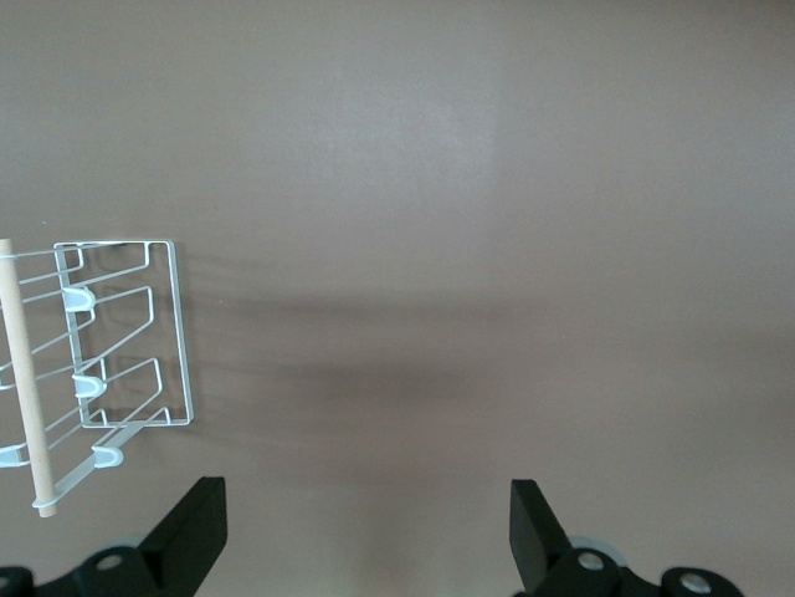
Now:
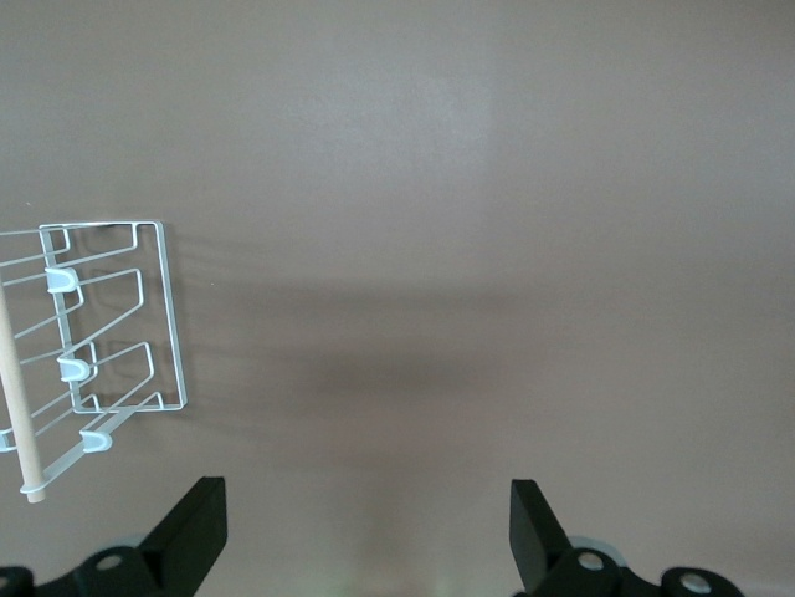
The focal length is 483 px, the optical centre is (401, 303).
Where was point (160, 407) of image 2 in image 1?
[168, 422]
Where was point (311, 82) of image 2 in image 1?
[320, 108]
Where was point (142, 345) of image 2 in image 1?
[151, 361]
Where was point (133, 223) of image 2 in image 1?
[145, 242]
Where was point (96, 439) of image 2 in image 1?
[107, 454]
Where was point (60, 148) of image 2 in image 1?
[76, 170]
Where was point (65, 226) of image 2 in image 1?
[79, 246]
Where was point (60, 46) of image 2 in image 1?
[80, 73]
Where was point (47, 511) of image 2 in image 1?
[56, 526]
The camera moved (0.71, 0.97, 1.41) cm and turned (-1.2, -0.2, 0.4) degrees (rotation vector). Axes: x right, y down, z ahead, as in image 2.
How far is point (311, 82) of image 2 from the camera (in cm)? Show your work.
In image 1: (320, 108)
Lens distortion: small
With the camera's turn undone = (320, 108) rotated by (1.2, 0.2, -0.4) degrees = (320, 97)
Parallax in y = 97 − 82 = 15 px
Pixels from centre = 97 − 303 = -206 px
Depth = (focal length × move down − pixels from centre × move ahead) / parallax = (483 × 0.97 − (-206) × 1.41) / 15 = (468.51 − (-290.46)) / 15 = 758.97 / 15 = 50.6 cm
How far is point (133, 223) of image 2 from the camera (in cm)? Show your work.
In image 1: (145, 242)
Lens distortion: small
With the camera's turn undone = (145, 242) rotated by (1.2, 0.2, -0.4) degrees = (146, 234)
Parallax in x = 146 − 133 = 13 px
Pixels from centre = 146 − 401 = -255 px
Depth = (focal length × move right − pixels from centre × move ahead) / parallax = (483 × 0.71 − (-255) × 1.41) / 13 = (342.93 − (-359.55)) / 13 = 702.48 / 13 = 54.0 cm
